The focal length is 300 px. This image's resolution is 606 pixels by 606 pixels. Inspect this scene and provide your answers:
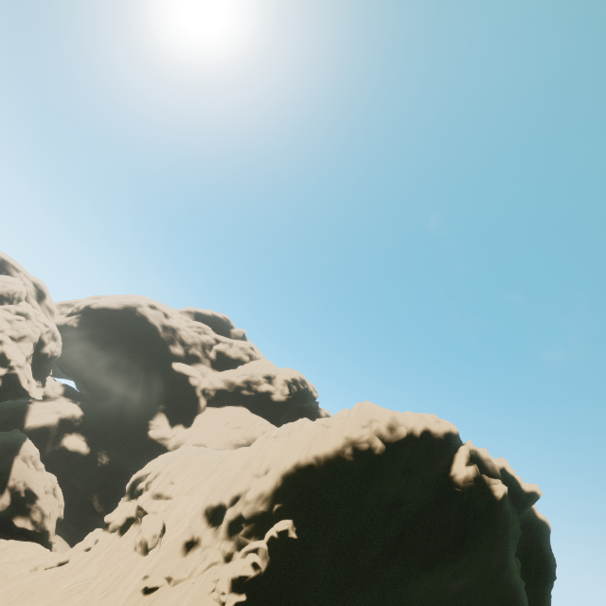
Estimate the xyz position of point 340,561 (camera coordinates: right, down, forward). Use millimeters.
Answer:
(2415, 16720, 19562)

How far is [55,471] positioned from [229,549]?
72.5 meters

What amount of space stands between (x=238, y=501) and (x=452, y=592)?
15.5 m

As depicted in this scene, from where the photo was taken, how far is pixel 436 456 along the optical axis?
23.6 meters

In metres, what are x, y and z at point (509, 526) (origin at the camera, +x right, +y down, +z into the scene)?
(15.00, 16.24, 21.97)

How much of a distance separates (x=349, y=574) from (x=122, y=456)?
78.6 m

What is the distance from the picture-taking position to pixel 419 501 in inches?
838

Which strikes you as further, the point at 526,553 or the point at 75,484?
the point at 75,484

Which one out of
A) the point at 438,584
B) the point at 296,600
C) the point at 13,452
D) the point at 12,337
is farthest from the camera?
the point at 12,337

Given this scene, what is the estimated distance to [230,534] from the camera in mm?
21797

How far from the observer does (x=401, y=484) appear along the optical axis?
906 inches

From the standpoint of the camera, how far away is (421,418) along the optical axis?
85.4ft

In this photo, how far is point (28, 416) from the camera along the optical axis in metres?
69.6

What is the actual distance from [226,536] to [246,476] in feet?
12.9

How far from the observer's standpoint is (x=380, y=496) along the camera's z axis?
21797 millimetres

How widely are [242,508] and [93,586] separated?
542 inches

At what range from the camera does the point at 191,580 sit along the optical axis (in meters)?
20.6

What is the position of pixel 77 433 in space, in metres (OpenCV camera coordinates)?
(-56.27, 32.44, 75.50)

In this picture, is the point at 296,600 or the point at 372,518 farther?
the point at 372,518

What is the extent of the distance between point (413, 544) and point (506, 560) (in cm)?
755

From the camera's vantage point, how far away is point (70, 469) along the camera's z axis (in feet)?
230

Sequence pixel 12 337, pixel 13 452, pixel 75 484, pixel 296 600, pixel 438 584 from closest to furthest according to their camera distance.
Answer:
pixel 296 600, pixel 438 584, pixel 13 452, pixel 12 337, pixel 75 484

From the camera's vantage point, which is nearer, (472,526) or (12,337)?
(472,526)
